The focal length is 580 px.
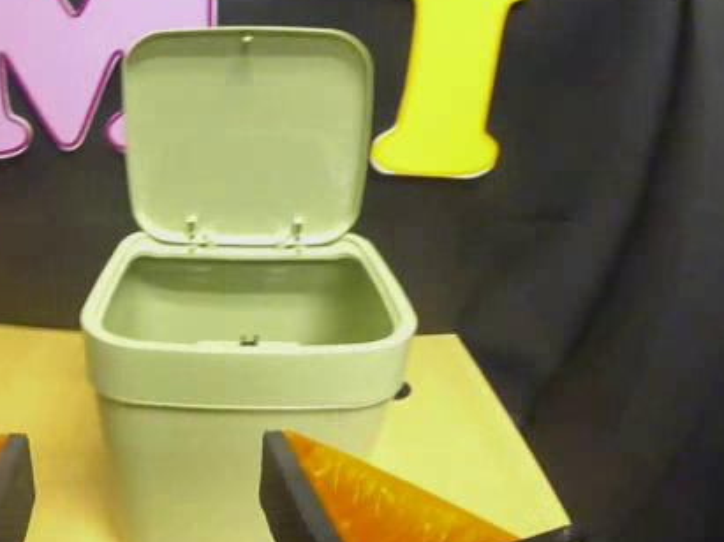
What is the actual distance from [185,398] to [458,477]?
383mm

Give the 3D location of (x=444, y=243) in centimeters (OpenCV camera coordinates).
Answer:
(11.0, -3.7, 73.9)

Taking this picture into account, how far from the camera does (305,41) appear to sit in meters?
0.391

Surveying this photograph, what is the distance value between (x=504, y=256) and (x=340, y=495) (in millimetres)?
684

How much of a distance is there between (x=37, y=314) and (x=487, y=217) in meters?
0.649

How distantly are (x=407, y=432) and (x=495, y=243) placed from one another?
29.4 cm

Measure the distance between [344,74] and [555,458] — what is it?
740 millimetres

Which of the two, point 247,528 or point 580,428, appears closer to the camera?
point 247,528

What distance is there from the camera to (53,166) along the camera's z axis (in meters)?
0.560

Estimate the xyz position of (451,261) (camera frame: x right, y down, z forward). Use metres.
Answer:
(0.123, -0.012, 0.759)

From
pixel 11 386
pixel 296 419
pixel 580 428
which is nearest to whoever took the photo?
pixel 296 419

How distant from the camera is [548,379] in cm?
90.5

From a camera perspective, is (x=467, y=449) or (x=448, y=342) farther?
(x=448, y=342)

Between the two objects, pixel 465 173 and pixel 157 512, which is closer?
pixel 157 512

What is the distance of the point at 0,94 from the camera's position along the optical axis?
1.618 feet

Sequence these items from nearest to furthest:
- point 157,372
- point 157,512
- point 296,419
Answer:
1. point 157,372
2. point 296,419
3. point 157,512

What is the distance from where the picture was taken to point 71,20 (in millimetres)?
469

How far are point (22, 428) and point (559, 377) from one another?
0.781 meters

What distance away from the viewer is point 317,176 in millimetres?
457

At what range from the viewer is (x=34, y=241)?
63.0cm

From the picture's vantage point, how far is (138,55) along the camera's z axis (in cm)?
37.2

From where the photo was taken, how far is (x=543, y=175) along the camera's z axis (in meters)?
0.706

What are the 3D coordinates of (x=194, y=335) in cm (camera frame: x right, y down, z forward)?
(-15.6, 7.1, 52.4)
